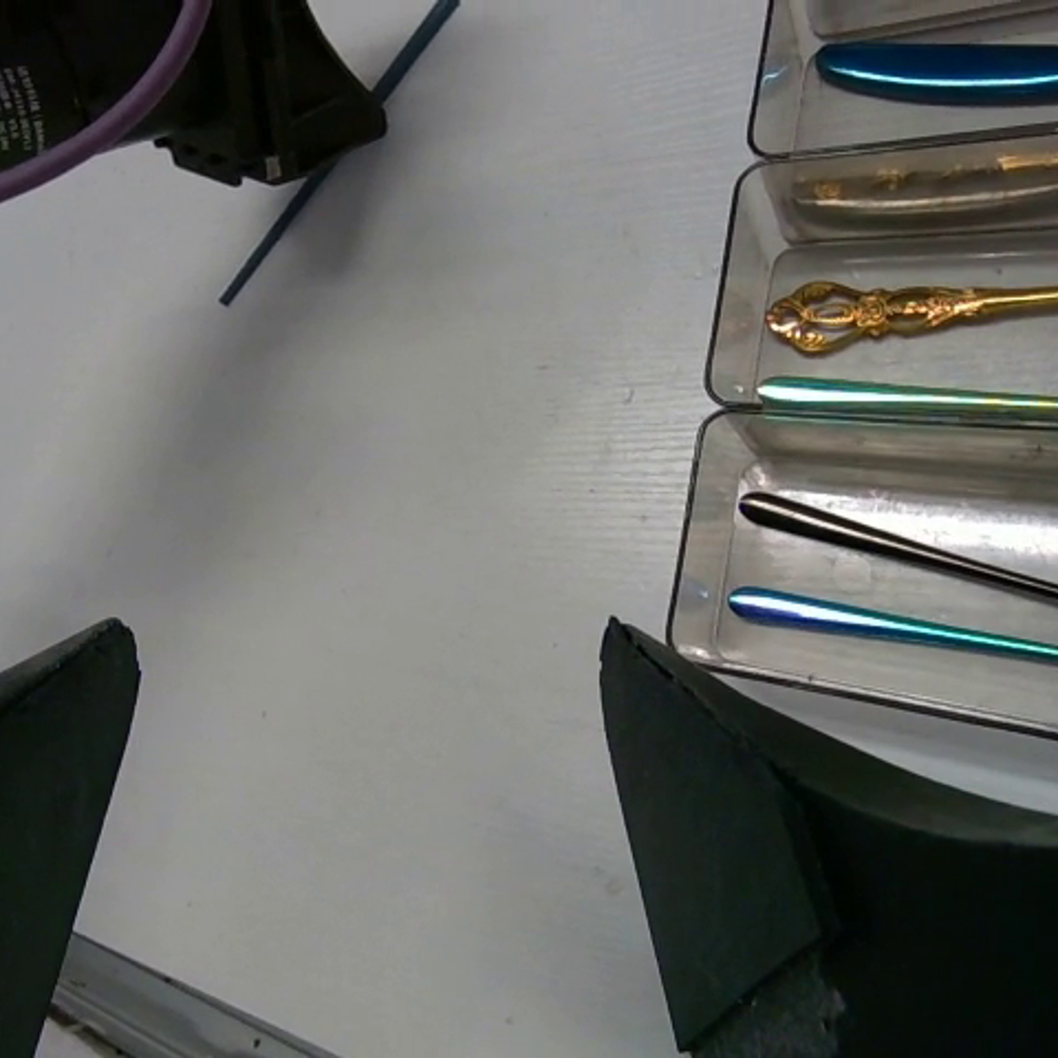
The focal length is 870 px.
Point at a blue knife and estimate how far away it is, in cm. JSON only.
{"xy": [948, 76], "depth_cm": 29.2}
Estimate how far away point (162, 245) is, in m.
0.495
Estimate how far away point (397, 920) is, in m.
0.360
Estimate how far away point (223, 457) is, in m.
0.447
